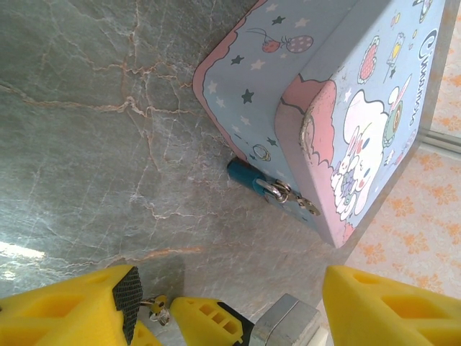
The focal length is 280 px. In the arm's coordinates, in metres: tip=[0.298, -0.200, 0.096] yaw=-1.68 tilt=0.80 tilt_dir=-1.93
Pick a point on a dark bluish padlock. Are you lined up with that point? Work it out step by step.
Dark bluish padlock: pixel (247, 176)
Going straight down, the gripper lands at: (111, 174)
Offset right in the image ≈ 0.079 m
Offset up in the image ≈ -0.034 m
Image right, in the arm's axes = (cos(yaw), sin(yaw)) = (cos(-1.68), sin(-1.68)) = (-0.109, -0.994)
Image up, in the arm's axes = (-sin(yaw), cos(yaw)) = (0.994, -0.109)
Move = offset right · image right + offset up · image up = 0.079 · (-0.109, -0.994) + (-0.034) · (0.994, -0.109) = (-0.042, -0.075) m
New position = tip + move = (0.298, -0.200) + (-0.042, -0.075) = (0.256, -0.275) m
Distance to move = √((-0.042)² + (-0.075)²) = 0.086 m
Lined up (within 0.02 m)? 0.086 ≥ 0.02, so no
